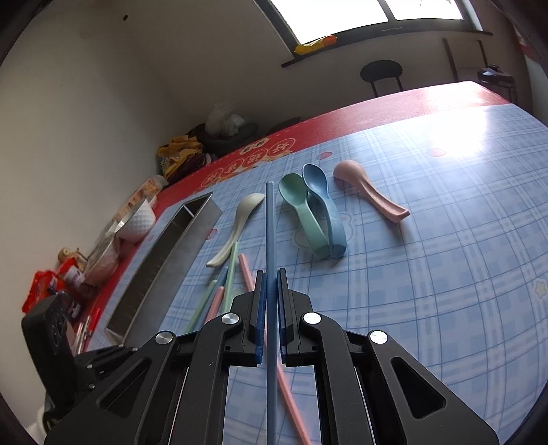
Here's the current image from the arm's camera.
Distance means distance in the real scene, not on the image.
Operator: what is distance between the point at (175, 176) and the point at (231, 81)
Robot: 705 millimeters
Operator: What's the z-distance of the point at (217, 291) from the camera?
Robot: 218 millimeters
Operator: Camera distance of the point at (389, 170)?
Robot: 222 millimeters
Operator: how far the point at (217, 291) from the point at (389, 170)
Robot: 245 millimeters
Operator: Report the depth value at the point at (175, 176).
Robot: 890 millimeters
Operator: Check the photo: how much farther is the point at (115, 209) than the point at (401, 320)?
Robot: 684 millimeters
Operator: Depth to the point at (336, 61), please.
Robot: 852 millimeters
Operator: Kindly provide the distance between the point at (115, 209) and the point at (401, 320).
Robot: 1070 millimeters
